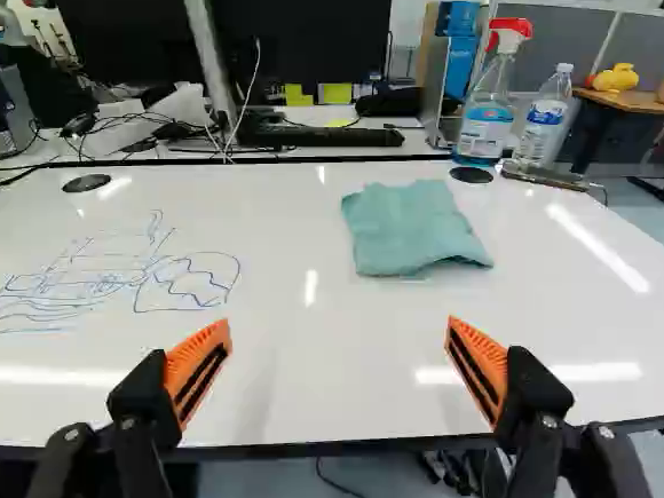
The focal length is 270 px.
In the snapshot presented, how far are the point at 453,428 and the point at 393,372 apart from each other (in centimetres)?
6.3

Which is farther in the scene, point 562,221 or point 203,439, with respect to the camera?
point 562,221

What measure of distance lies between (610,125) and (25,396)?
2641 mm

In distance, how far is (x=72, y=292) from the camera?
0.331 m

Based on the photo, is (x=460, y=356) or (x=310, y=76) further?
(x=310, y=76)

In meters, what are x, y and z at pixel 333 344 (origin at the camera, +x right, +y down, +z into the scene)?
(0.002, 0.096, 0.271)

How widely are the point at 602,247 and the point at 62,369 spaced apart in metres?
0.691

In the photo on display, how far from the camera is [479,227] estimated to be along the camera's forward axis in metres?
0.444

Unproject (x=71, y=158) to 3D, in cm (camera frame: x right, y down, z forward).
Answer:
(-65.6, -22.7, 69.2)

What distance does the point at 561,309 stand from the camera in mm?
305

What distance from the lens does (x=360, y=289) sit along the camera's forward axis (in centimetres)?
33.3

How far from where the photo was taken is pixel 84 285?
34.2 centimetres

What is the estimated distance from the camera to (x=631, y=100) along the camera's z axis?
1525 mm

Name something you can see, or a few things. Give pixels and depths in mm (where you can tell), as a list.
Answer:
- spray bottle (488, 125): 592 mm
- green towel (412, 227): 405 mm
- white worktop (301, 376): 244 mm
- blue drawing (107, 279): 350 mm
- clear bottle (545, 120)

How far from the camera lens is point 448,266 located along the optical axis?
368mm

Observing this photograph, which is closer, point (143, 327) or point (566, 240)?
point (143, 327)

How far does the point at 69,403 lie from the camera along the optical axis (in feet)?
0.733

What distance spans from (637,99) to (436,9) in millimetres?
4160
